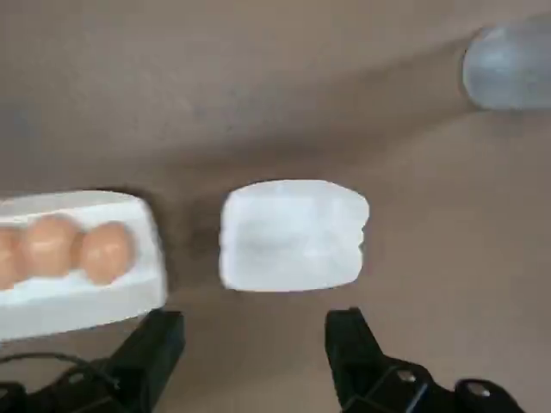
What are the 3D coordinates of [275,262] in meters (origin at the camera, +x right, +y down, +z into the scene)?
(-0.002, 0.054, 0.340)

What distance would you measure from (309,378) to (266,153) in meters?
0.28

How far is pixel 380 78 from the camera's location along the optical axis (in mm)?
336

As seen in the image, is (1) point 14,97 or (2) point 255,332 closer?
(1) point 14,97

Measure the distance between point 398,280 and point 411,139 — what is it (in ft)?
0.55

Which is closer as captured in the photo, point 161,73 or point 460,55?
point 161,73

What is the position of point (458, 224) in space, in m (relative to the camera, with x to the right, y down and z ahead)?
(0.221, 0.018, 0.405)

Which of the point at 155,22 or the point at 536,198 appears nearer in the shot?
the point at 155,22

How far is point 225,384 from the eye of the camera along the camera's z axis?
388mm

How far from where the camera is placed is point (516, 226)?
1.398ft

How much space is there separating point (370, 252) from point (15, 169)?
359 millimetres

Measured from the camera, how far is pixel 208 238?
33.9 centimetres

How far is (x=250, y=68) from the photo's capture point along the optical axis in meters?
0.31

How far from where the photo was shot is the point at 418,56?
0.34 metres

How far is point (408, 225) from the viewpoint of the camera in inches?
15.31

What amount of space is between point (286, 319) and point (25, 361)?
0.879ft

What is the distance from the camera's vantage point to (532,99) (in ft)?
1.01

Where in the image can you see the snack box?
(294, 235)
